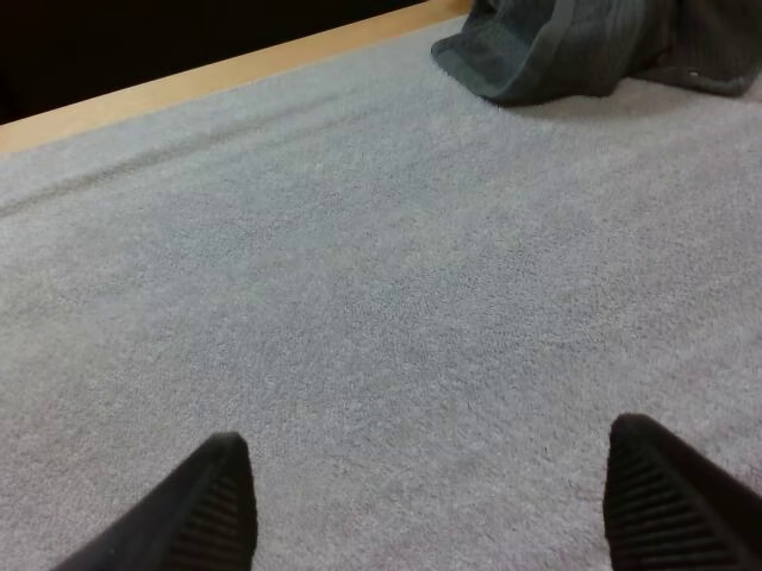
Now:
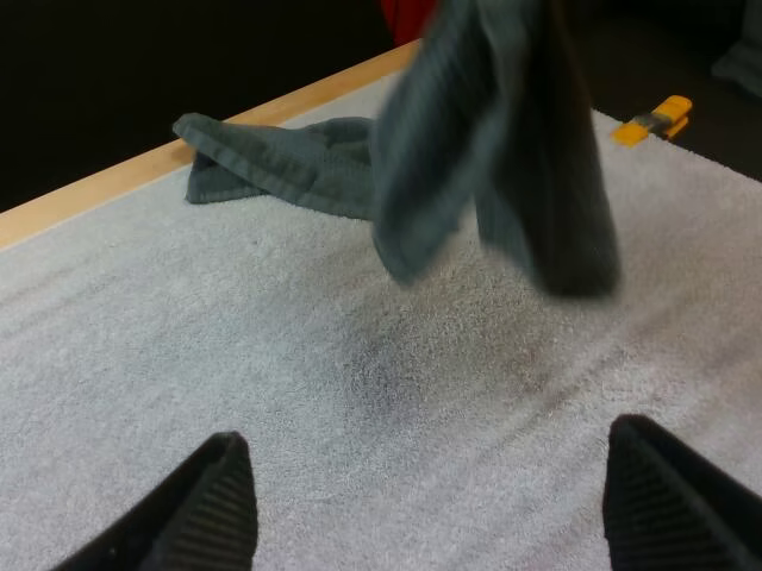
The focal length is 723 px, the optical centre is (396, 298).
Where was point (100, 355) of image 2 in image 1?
[352, 173]
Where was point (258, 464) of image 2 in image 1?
[491, 296]
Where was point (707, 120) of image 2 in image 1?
out of view
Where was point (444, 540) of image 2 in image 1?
[695, 413]
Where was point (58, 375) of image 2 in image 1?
[312, 185]
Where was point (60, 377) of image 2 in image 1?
[313, 187]
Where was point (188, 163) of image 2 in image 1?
[464, 13]
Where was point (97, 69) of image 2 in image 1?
out of view
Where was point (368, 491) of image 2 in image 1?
[610, 346]
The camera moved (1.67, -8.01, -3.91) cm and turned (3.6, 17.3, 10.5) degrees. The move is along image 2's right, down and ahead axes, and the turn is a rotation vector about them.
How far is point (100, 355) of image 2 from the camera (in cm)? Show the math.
In image 1: (352, 173)
Lens distortion: small
Corrected for the turn = (352, 173) rotated by (-3.6, -17.3, -10.5) degrees = (104, 244)
Disparity in y = 244 - 355 = -111 px
Pixels from centre = 244 - 298 = -54 px
Depth = (focal length × move down - pixels from centre × move ahead) / disparity = (723 × (-8.01) - (-54) × (-3.91)) / (-111) = (-5791.23 - 211.14) / (-111) = -6002.37 / (-111) = 54.1 cm
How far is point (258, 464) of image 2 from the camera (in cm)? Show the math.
In image 1: (491, 296)
Lens distortion: small
Corrected for the turn = (491, 296) rotated by (-3.6, -17.3, -10.5) degrees = (274, 344)
Disparity in y = 344 - 464 = -120 px
Pixels from centre = 344 - 298 = 46 px
Depth = (focal length × move down - pixels from centre × move ahead) / disparity = (723 × (-8.01) - 46 × (-3.91)) / (-120) = (-5791.23 - (-179.86)) / (-120) = -5611.37 / (-120) = 46.8 cm
